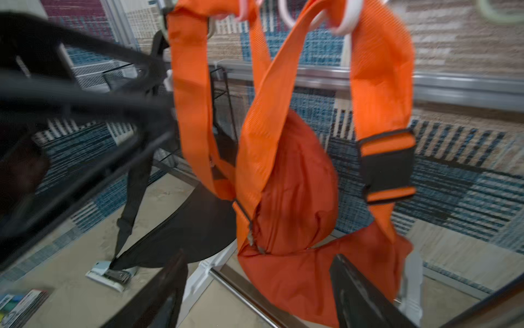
fingertips—the fabric at (297,184) distance? (Unit: inches) Digits only.
5.7
